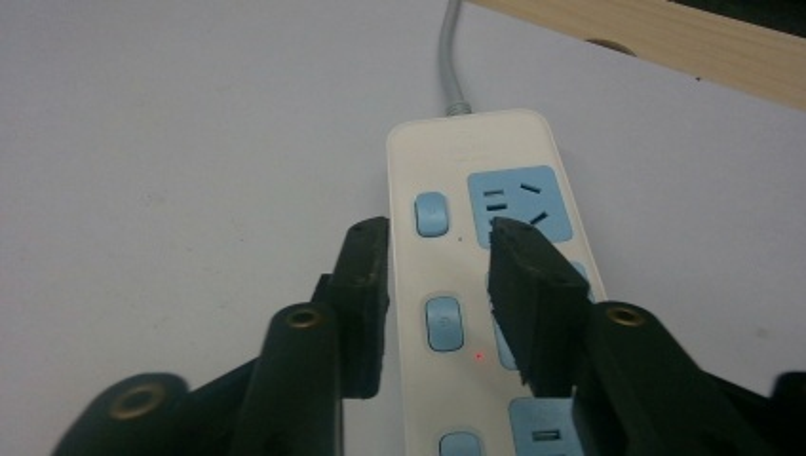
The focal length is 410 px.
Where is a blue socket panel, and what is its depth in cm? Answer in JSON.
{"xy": [521, 202], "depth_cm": 15.7}
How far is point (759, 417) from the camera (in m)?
0.061
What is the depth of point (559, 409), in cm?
12.1
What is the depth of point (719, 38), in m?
0.237
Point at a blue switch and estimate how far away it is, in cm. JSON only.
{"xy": [443, 320], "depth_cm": 13.7}
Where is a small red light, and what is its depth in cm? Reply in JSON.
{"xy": [479, 358], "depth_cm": 13.1}
